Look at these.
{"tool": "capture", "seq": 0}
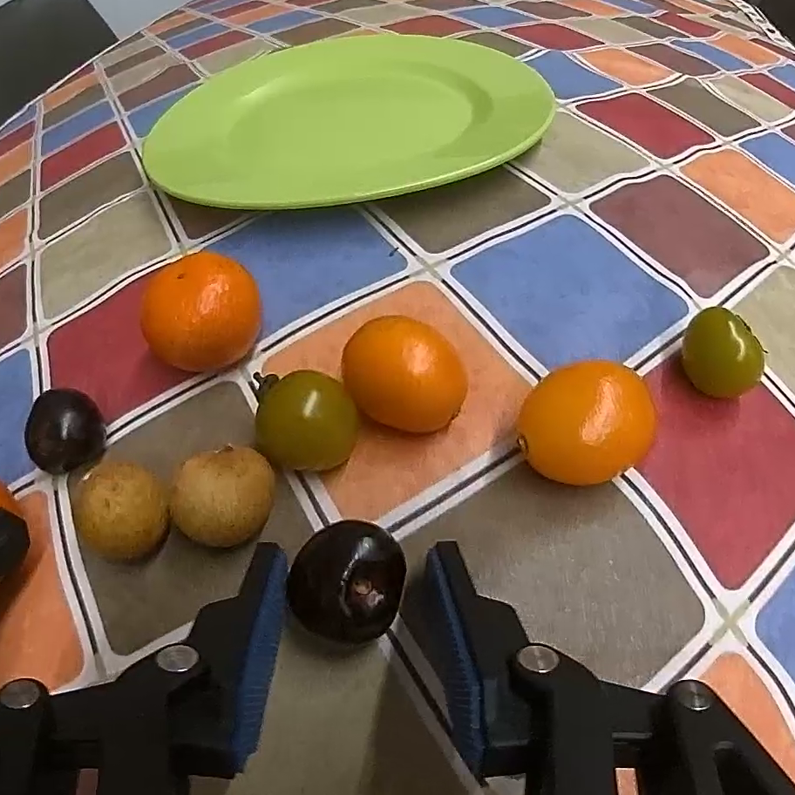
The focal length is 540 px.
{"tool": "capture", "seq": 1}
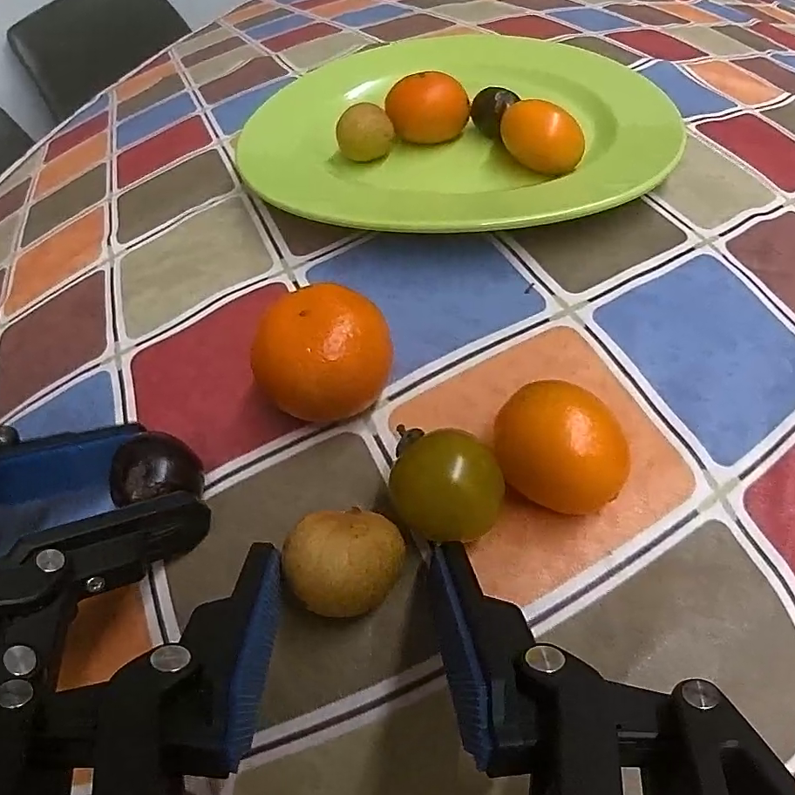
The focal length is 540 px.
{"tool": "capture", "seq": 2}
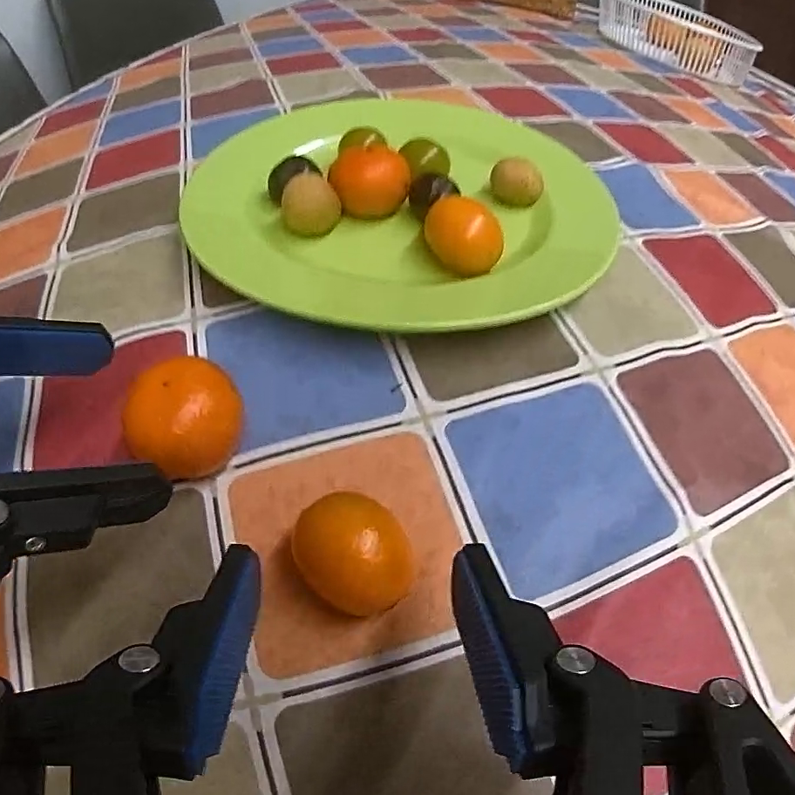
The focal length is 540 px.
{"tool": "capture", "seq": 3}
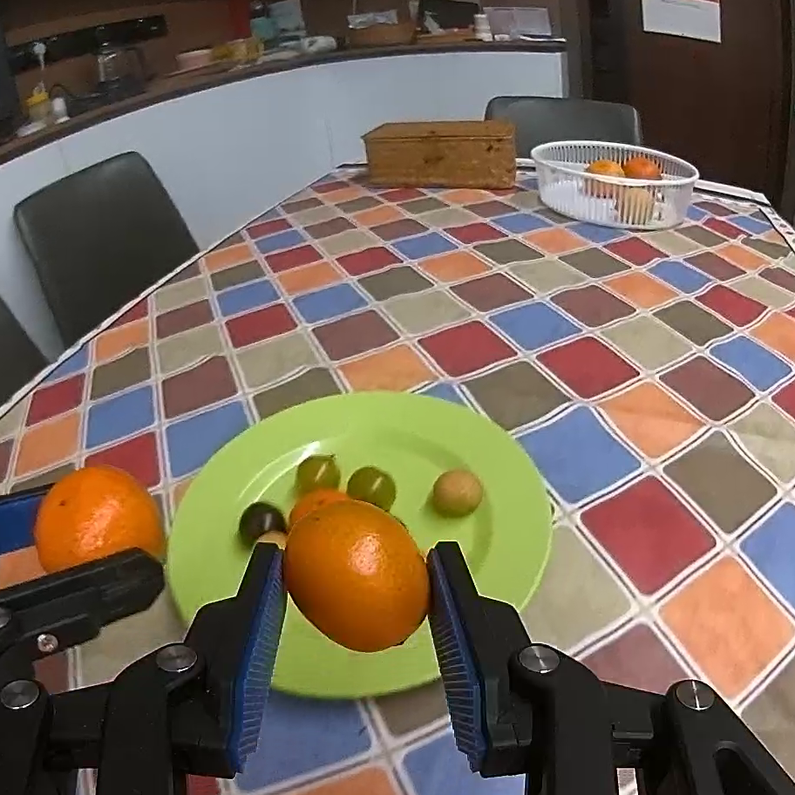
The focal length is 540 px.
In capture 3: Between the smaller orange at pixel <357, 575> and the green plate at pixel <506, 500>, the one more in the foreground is the smaller orange.
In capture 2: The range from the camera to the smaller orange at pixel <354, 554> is 13 cm.
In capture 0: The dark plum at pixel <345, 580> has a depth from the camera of 11 cm.
